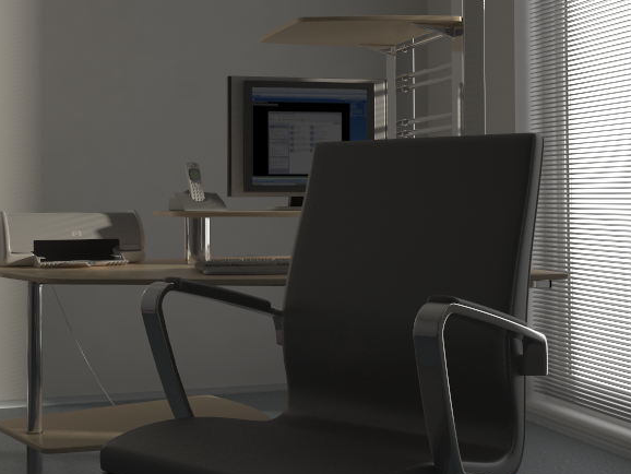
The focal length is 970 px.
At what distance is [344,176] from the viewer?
1967mm

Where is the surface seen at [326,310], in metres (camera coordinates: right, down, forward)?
(0.02, 0.14, 1.89)

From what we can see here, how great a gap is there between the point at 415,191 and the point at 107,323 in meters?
2.86

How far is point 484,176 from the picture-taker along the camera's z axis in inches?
70.6

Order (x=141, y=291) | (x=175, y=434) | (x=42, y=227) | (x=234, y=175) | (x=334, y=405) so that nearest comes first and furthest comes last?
(x=175, y=434) < (x=334, y=405) < (x=42, y=227) < (x=234, y=175) < (x=141, y=291)

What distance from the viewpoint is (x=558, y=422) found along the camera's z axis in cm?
402

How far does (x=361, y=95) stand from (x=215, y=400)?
1.08 metres

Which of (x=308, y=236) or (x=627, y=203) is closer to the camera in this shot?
(x=308, y=236)

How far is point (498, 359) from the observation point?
1693 millimetres

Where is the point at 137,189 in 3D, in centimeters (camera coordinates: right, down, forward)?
(-83, -22, 446)

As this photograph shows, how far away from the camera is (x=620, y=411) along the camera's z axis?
378cm

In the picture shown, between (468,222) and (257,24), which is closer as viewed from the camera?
(468,222)

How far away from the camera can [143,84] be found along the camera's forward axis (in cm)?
445

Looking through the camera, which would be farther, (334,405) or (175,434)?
(334,405)

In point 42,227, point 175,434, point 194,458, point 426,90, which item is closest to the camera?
point 194,458

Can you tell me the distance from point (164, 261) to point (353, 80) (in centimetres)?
83

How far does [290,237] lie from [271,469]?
3.35 meters

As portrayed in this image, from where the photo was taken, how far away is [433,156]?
6.11 ft

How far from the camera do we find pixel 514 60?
423 centimetres

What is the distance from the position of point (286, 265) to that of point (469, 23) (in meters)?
0.98

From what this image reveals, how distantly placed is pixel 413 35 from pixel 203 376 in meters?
2.14

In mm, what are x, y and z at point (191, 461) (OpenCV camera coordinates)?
(-186, 335, 1465)

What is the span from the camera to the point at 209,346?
462 centimetres
